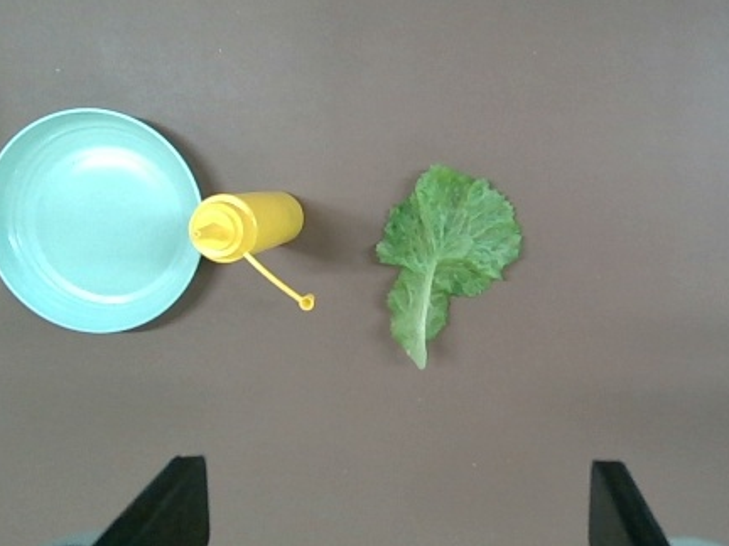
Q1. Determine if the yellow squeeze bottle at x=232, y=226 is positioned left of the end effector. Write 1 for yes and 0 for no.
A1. 1

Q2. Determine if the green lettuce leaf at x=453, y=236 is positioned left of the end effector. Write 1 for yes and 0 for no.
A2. 0

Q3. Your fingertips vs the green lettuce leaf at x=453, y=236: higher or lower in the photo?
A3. lower

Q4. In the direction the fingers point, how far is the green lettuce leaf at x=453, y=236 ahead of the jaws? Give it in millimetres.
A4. 412

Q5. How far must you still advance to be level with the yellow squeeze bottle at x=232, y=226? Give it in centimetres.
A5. 28.2

